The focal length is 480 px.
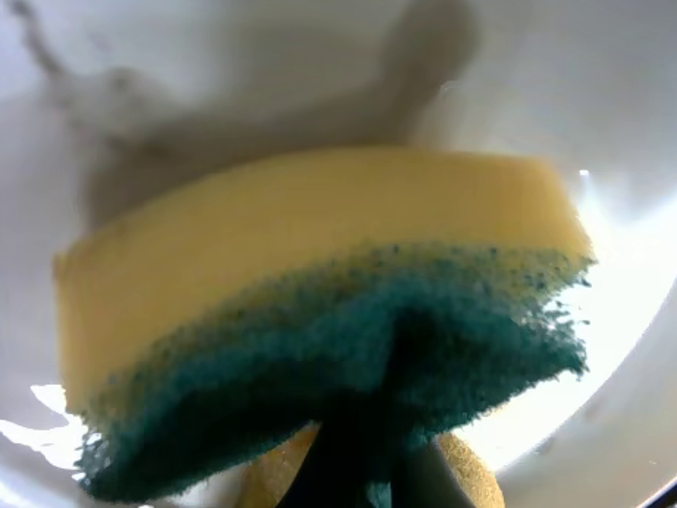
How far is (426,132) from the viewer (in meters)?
0.08

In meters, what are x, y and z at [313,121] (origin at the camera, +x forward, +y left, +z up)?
(0.078, 0.004, 0.022)

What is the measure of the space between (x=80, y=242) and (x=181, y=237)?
0.058 ft

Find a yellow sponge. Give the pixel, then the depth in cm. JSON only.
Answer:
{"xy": [306, 265], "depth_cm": 7.7}

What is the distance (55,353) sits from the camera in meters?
0.09

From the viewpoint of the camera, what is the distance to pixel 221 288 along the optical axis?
0.259 ft

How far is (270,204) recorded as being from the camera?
0.263 ft

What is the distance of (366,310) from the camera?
0.08 metres

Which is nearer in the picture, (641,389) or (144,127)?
(144,127)

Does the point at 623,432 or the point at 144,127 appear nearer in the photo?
the point at 144,127

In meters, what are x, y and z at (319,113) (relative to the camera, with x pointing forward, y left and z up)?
(0.078, 0.003, 0.023)

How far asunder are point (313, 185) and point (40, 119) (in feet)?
0.13

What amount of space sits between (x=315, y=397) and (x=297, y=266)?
0.080 ft

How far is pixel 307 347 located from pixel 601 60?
0.07 meters

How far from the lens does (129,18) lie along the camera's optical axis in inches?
2.61

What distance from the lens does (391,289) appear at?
77 mm

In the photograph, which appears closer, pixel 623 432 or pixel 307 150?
pixel 307 150

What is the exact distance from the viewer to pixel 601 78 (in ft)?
0.28
